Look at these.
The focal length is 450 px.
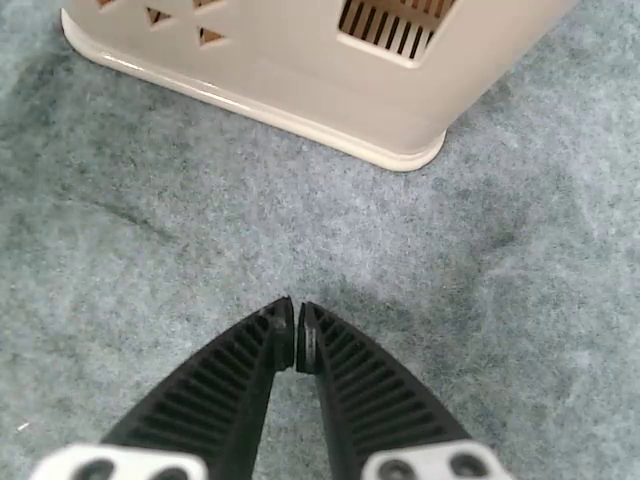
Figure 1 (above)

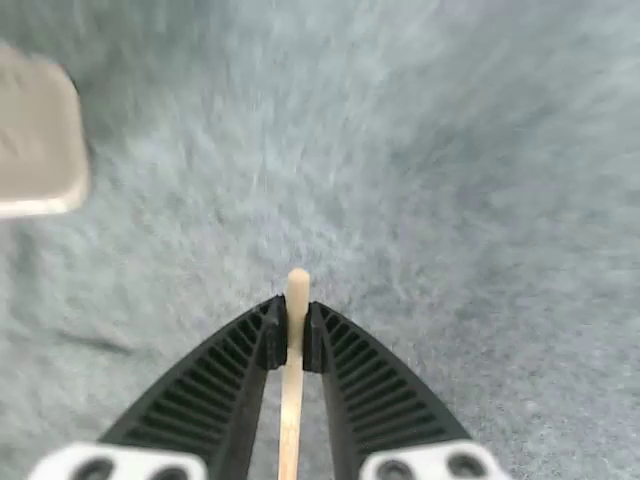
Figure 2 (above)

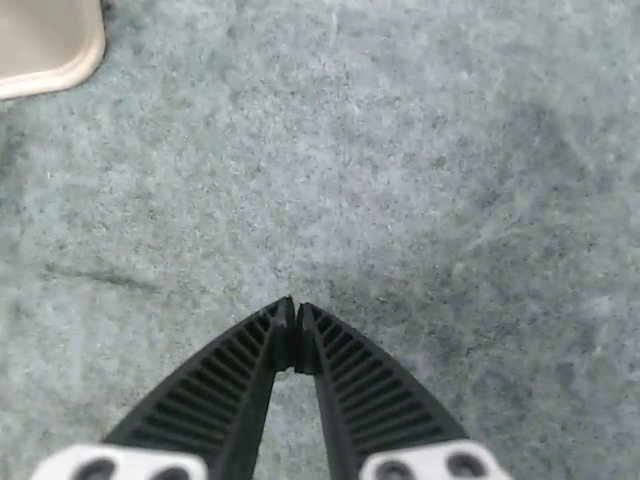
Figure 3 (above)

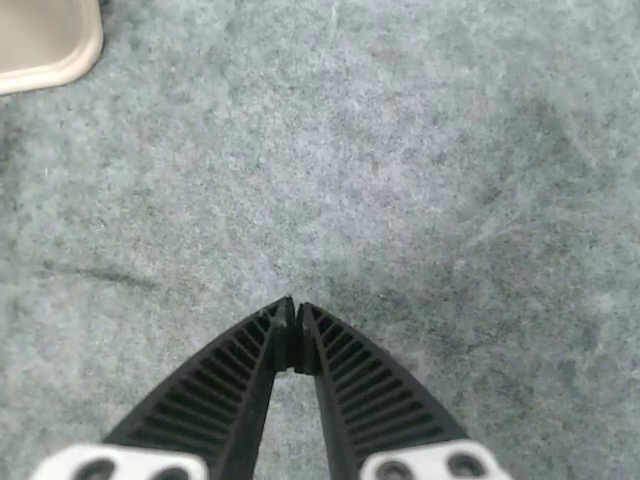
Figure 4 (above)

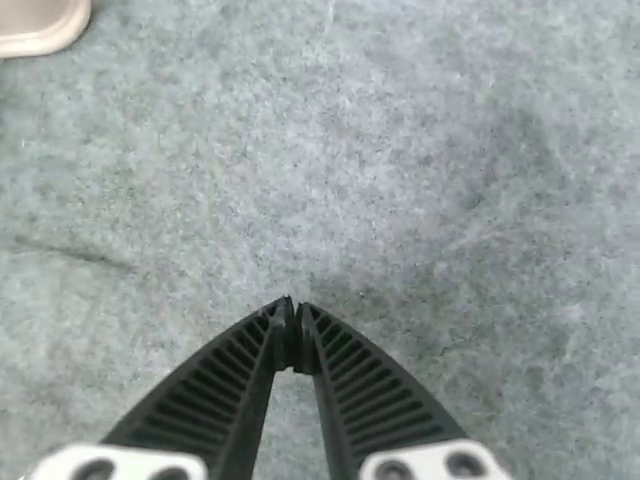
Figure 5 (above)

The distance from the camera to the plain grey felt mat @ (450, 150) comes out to 16.7 cm.
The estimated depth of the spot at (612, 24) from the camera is 17.9 cm.
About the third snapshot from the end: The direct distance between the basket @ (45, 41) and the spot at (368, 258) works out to 13.9 cm.
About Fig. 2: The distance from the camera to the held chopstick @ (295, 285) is 12.9 cm.
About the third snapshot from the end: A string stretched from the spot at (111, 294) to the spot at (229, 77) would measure 9.0 cm.
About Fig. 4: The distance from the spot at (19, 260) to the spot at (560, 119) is 19.9 cm.
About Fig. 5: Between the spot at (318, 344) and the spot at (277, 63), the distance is 11.0 cm.
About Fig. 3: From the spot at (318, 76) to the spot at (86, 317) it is 12.0 cm.
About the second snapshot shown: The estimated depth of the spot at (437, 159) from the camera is 25.6 cm.
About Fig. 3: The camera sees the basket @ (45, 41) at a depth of 16.1 cm.
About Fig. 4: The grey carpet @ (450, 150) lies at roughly 16.4 cm from the camera.
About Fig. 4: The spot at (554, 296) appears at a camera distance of 15.3 cm.
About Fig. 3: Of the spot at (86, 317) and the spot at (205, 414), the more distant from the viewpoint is the spot at (86, 317).
